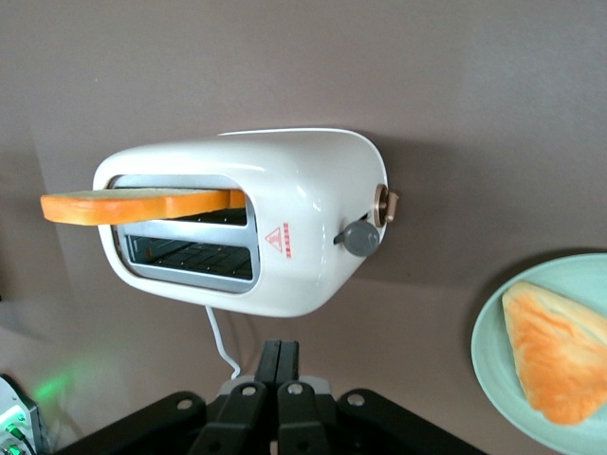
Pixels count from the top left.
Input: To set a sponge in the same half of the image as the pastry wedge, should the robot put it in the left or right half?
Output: right
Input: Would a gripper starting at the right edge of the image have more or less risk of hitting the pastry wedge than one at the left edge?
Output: more
